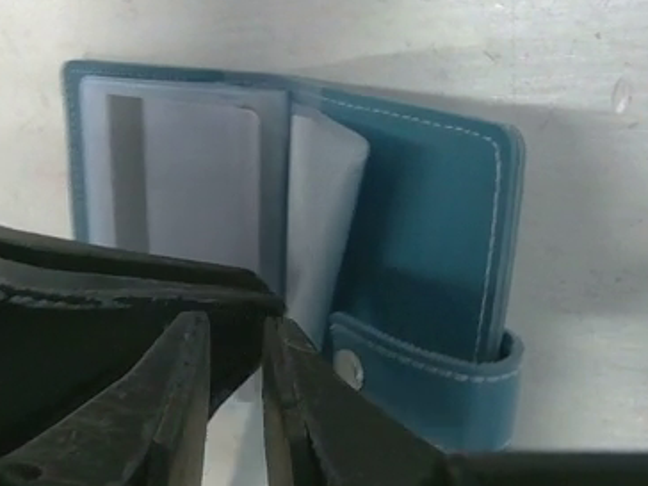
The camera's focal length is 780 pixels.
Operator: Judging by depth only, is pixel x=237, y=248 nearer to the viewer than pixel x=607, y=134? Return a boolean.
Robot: False
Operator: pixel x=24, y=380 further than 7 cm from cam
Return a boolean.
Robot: True
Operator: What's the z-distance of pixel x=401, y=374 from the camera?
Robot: About 18.4 cm.
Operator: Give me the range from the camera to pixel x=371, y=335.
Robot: About 19.2 cm.
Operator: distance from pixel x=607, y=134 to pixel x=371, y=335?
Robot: About 7.1 cm.
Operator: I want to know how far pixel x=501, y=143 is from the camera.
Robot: About 17.7 cm.
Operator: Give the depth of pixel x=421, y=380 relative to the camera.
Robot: About 18.1 cm.
